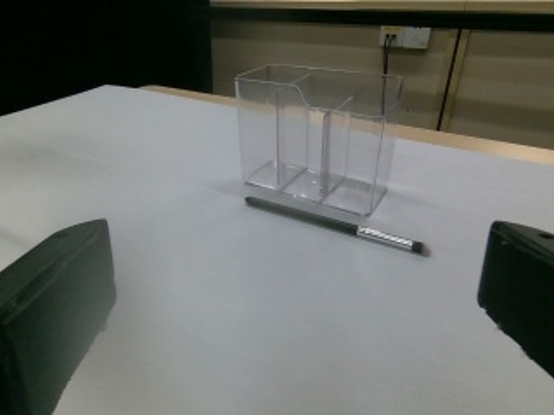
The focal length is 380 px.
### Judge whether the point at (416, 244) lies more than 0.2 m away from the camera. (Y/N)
Y

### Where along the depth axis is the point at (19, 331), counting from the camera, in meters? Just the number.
0.051

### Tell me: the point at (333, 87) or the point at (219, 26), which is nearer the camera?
point at (333, 87)

